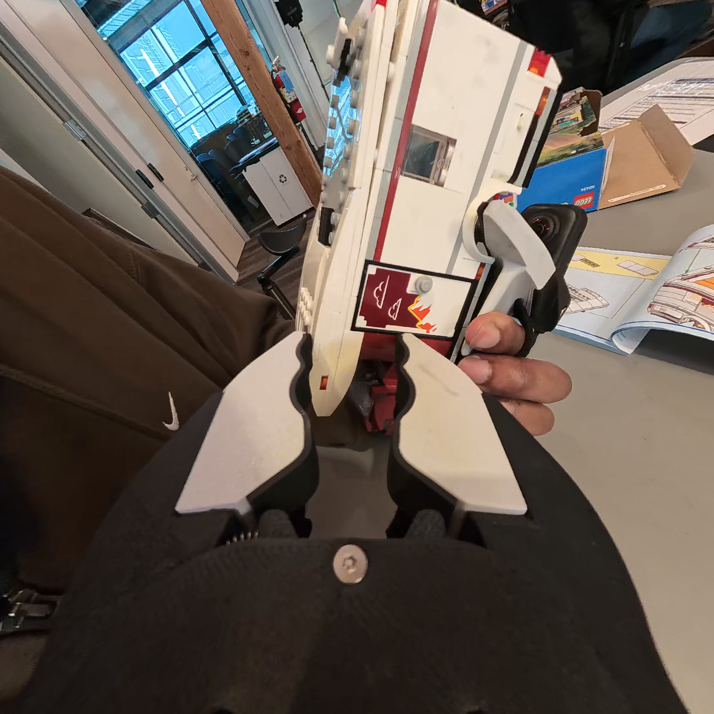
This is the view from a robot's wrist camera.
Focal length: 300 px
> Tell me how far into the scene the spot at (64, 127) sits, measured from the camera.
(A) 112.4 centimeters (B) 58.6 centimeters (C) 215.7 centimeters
C
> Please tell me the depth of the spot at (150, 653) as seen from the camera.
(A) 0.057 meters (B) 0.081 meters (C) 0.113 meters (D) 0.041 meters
D
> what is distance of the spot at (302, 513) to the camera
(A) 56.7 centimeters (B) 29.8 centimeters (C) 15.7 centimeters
B
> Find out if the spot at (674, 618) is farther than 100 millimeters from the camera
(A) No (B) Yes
B
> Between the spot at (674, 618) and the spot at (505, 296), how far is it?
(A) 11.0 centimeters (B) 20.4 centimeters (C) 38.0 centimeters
B
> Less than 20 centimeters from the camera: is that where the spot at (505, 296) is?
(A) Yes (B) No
A
